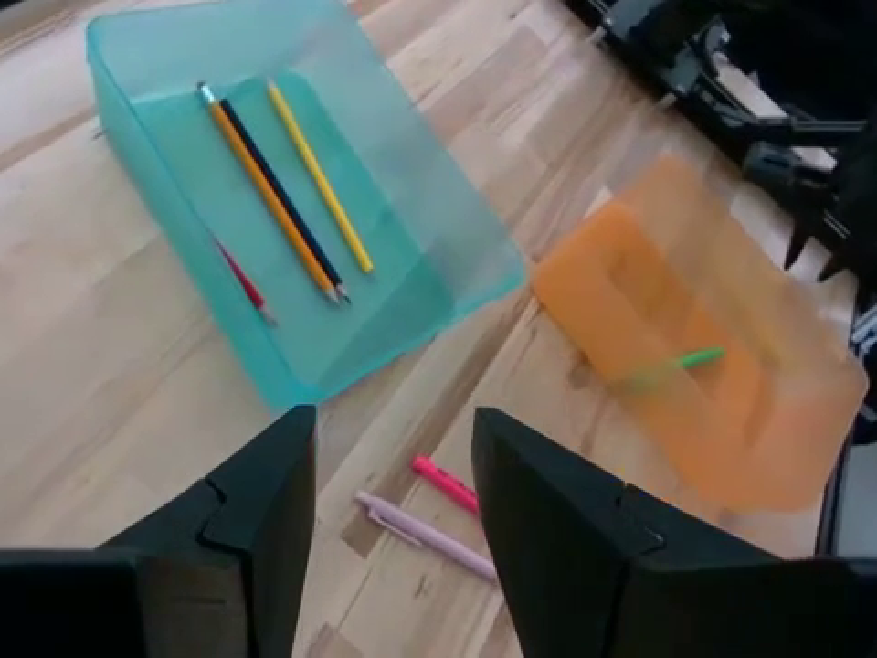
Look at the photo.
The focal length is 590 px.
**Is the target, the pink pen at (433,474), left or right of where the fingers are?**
Right.

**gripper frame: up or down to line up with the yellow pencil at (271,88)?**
Move up.

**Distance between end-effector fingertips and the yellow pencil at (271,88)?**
About 40.2 centimeters from the yellow pencil at (271,88).

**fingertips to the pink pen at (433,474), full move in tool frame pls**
Move 4.2 centimeters right, 15.8 centimeters down and 22.8 centimeters forward.

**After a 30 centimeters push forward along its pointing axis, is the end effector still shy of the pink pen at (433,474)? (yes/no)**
No

